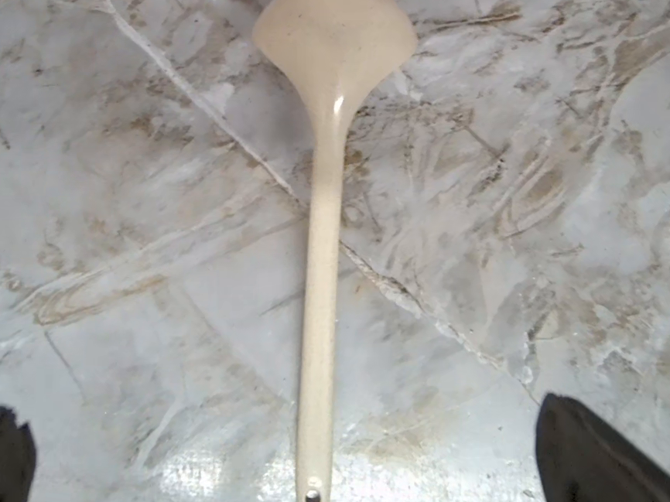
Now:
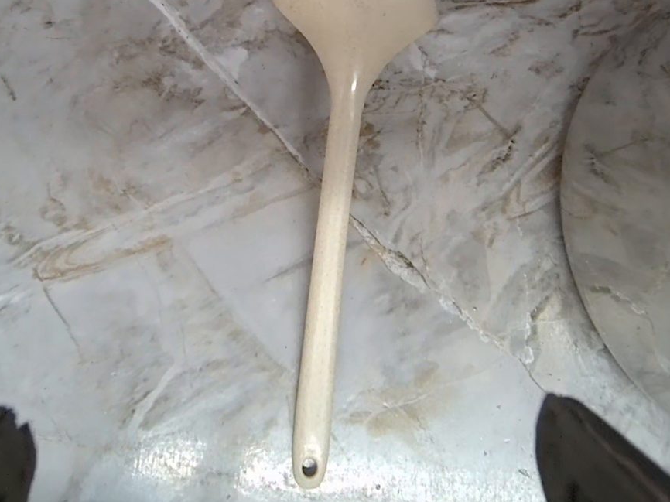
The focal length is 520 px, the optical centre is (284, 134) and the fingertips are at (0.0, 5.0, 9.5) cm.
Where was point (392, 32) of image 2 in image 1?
[369, 65]
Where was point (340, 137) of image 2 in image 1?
[324, 170]
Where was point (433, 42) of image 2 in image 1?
[417, 65]
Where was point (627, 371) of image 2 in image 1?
[628, 385]
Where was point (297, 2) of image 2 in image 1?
[274, 41]
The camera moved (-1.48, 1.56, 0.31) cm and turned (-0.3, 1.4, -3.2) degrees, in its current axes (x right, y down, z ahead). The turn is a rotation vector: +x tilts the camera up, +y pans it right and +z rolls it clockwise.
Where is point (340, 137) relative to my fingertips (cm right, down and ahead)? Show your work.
Same point in image 1: (324, 170)
Lens distortion: small
Without the rotation = (324, 170) rotated by (0.3, -1.4, 3.2) degrees = (309, 169)
Parallax in y = 169 - 137 = 32 px
Pixels from centre = 169 - 134 = 35 px
Depth = (focal length · move down - pixels from centre · move ahead) / parallax = (520 · 1.56 - 35 · 0.31) / 32 = (811.2 - 10.85) / 32 = 800.35 / 32 = 25.0 cm
Right of the camera = (x - centre x) · depth / focal length = (340 - 284) · 25.0 / 520 = 2.7 cm
Down from the camera = (y - centre y) · depth / focal length = (137 - 134) · 25.0 / 520 = 0.1 cm
Offset = (right, down, depth) - fingertips = (2.7, 0.1, 25.0) - (0.0, 5.0, 9.5) = (2.7, -4.9, 15.5) cm
Would the fingertips close on that exact spot? no
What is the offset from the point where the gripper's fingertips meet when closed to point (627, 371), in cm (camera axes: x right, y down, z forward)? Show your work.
Same point in image 1: (628, 385)
Lens distortion: small
Without the rotation = (628, 385) rotated by (0.3, -1.4, 3.2) degrees = (595, 396)
Parallax in x = 595 - 627 = -32 px
Pixels from centre = 595 - 284 = 311 px
Depth = (focal length · move right - pixels from centre · move ahead) / parallax = (520 · (-1.48) - 311 · 0.31) / (-32) = (-769.6 - 96.41) / (-32) = -866.01 / (-32) = 27.1 cm
Right of the camera ≈ 17.9 cm
Down from the camera ≈ 11.6 cm
Offset = (right, down, depth) - fingertips = (17.9, 11.6, 27.1) - (0.0, 5.0, 9.5) = (17.9, 6.6, 17.6) cm
Would the fingertips close on that exact spot? no
